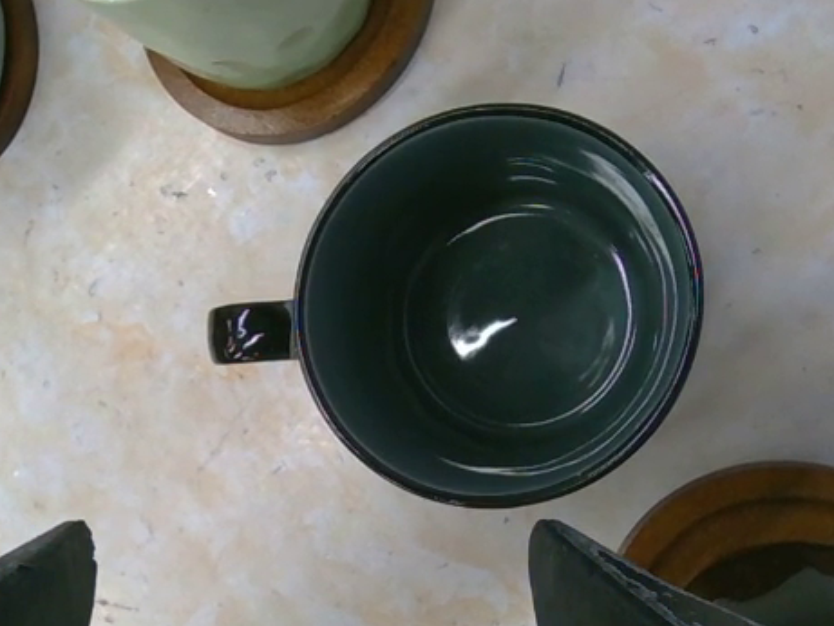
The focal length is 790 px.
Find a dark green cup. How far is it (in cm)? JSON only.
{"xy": [487, 319], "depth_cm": 25.5}
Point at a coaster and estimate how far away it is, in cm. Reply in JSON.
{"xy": [764, 518], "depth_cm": 23.8}
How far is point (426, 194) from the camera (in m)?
0.209
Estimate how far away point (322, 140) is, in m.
0.280
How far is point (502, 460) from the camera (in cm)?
22.3
